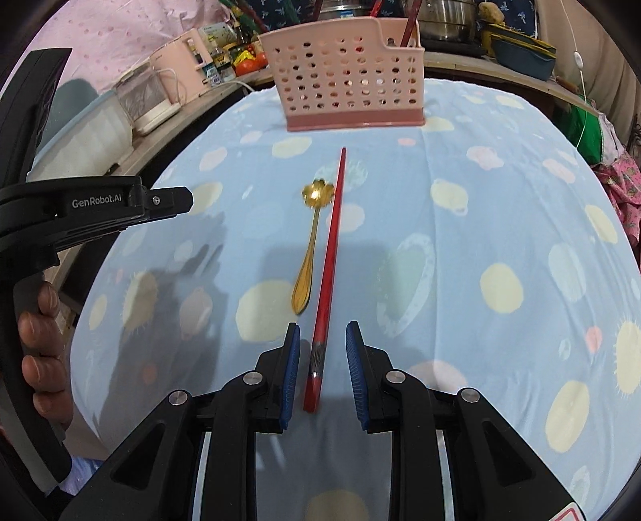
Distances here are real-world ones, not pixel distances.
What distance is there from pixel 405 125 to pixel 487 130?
0.113 metres

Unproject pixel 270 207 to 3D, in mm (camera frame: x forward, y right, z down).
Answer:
(216, -46, -55)

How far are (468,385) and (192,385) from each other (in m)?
0.172

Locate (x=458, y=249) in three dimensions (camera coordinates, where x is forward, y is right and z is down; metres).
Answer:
(0.152, 0.094, -0.014)

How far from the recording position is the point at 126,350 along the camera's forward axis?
166 millimetres

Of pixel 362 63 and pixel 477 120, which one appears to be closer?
pixel 362 63

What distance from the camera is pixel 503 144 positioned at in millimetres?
207

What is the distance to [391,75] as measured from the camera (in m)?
0.211

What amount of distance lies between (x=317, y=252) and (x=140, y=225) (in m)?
0.264

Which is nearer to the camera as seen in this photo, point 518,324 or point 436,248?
point 518,324

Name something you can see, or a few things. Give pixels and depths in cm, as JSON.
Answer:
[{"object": "red chopstick", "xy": [329, 256], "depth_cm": 17.1}, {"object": "blue dotted cloth", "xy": [460, 249], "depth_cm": 15.2}, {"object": "pink perforated utensil holder", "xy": [344, 83], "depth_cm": 22.9}, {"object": "gold spoon", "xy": [313, 240], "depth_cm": 18.4}]

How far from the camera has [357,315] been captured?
145mm

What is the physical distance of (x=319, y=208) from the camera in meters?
0.201

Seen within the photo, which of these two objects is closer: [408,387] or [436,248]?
[408,387]

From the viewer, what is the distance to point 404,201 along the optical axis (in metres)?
0.185

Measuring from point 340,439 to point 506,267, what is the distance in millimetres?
149

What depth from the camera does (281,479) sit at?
9.9cm

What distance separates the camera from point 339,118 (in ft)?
0.879
